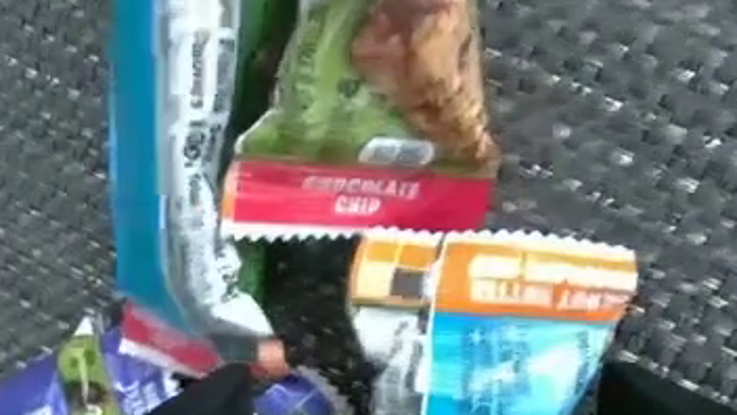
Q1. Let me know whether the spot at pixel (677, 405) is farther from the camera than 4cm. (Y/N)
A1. Y

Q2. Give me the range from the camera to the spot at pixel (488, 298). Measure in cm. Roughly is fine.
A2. 10cm

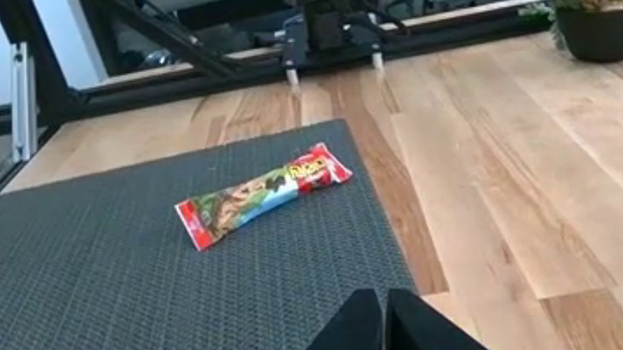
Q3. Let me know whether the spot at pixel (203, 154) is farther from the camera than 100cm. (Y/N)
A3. N

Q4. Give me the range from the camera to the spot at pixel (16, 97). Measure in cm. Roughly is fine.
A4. 69cm

